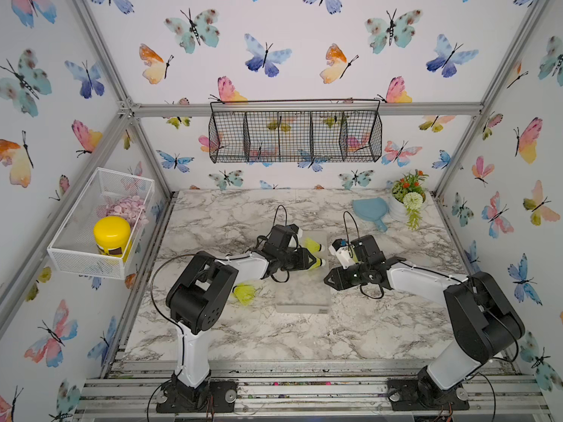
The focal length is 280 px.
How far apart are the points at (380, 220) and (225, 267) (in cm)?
75.1
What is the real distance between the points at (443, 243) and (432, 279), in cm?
59.8
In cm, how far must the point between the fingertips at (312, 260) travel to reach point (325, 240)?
9.7
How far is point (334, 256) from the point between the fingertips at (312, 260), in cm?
11.7
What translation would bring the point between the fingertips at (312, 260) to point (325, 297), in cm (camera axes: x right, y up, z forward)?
4.1, -11.6, -2.9
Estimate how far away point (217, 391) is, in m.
0.756
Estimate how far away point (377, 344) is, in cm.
84.4
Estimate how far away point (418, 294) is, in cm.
60.0
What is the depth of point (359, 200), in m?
1.220
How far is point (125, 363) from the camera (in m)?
0.827
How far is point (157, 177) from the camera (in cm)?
116.6
